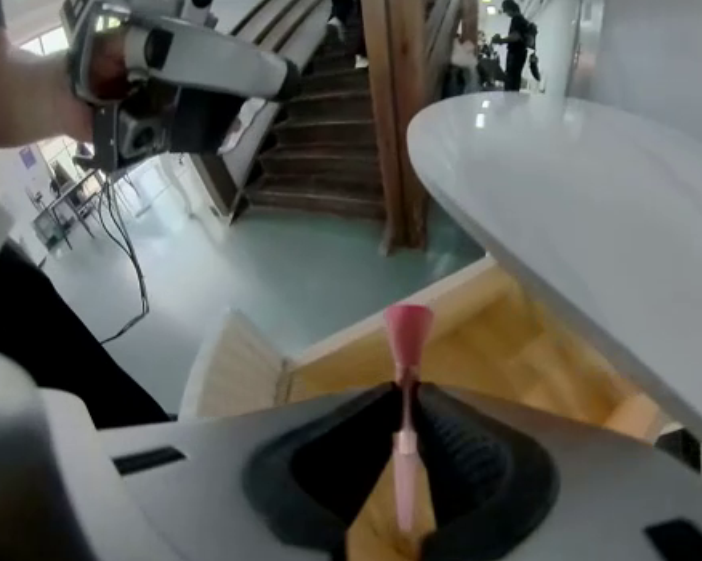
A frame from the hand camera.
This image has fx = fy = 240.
What's the camera's distance to the surface at x=343, y=324?
4 ft
Tell me the distance between the surface at x=270, y=263 and the surface at x=346, y=124.
3 ft
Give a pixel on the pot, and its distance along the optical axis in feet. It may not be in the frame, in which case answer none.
none
What is the distance between the surface at x=343, y=260 and the wooden staircase near x=326, y=138, measured point to point? It may not be in the frame, in which case answer none.
3 ft
